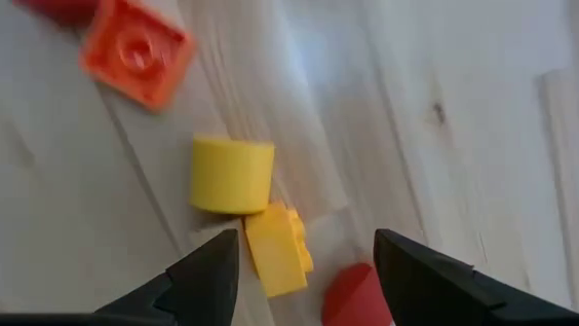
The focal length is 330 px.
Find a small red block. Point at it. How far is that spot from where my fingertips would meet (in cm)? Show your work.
Where the fingertips would meet: pixel (314, 243), depth: about 10.9 cm
Small red block: pixel (355, 319), depth: about 15.9 cm
Forward = object depth - fingertip depth = 15.9 - 10.9 = 5.0 cm
Right of the fingertips: about 2.5 cm
Down from the fingertips: about 4.5 cm
Total distance = sqrt(forward^2 + right^2 + down^2) = sqrt(5.0^2 + 2.5^2 + 4.5^2) = 7.2 cm
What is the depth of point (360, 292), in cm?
15.6
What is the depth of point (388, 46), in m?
0.146
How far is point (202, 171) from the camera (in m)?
0.133
